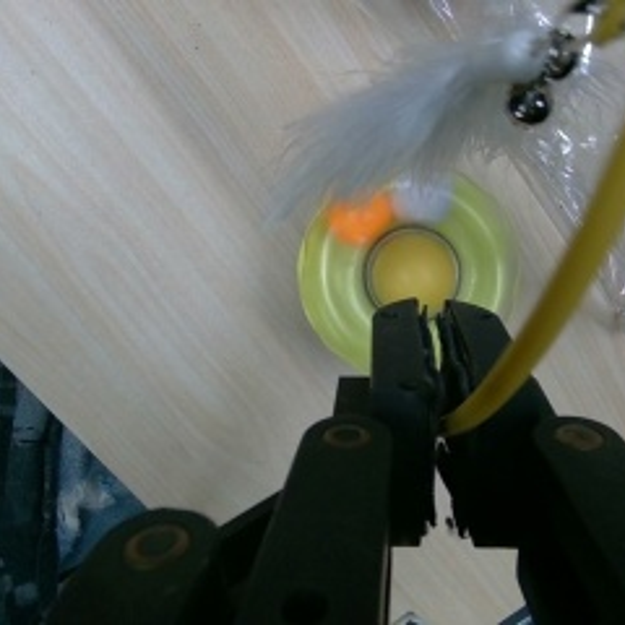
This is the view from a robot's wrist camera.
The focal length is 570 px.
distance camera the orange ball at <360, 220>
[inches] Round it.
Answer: It's 8 inches away.
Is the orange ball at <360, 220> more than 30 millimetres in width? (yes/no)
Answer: No
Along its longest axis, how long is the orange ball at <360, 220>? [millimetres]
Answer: About 24 millimetres, I think.
